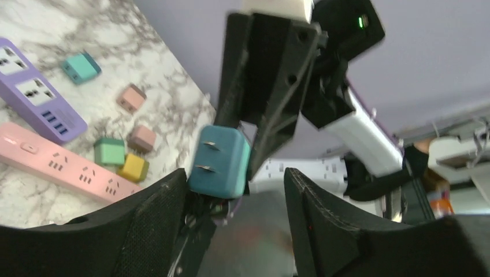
toward the teal two-prong plug at (216, 180), the camera-relative depth direction for the pink power strip at (29, 153): closer
Carrying the pink power strip at (29, 153) to the teal two-prong plug at (216, 180) means a horizontal move to the right in the frame.
